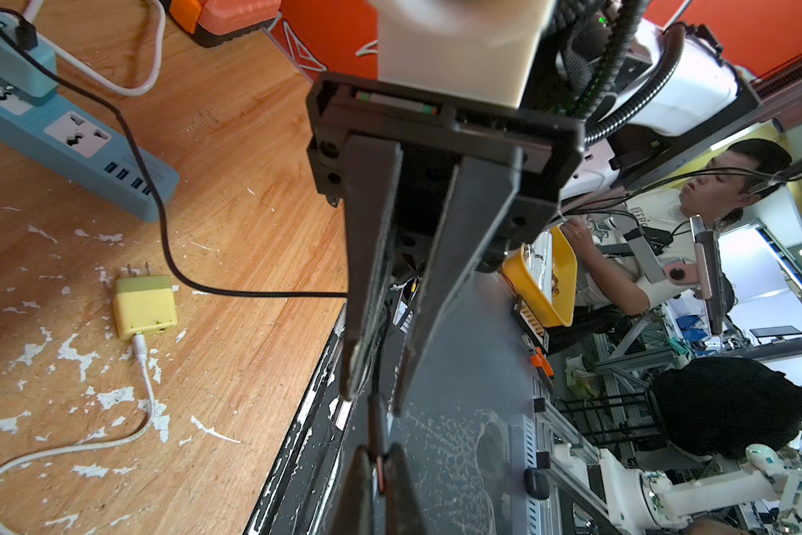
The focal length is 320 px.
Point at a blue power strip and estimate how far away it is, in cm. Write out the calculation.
Pixel: (56, 133)
Edge pixels: (38, 161), (71, 102)
Size in pixels = √((71 − 38)² + (161 − 102)²) = 68 px
Physical size ≈ 5.6 cm
Distance from the camera = focal length × physical size / size in pixels = 320 × 5.6 / 68 = 26.4 cm
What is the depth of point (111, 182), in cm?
29.2
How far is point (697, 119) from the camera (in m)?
0.29
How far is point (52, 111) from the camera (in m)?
0.28
